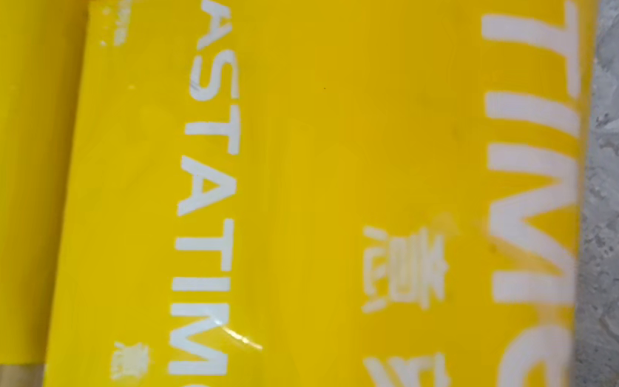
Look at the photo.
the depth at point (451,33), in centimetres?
Estimated at 6.2 centimetres.
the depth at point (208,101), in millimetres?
About 149 millimetres.
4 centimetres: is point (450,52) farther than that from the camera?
Yep.
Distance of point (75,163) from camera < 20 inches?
Yep.
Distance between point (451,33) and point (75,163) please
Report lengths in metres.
They're about 0.140 metres apart.
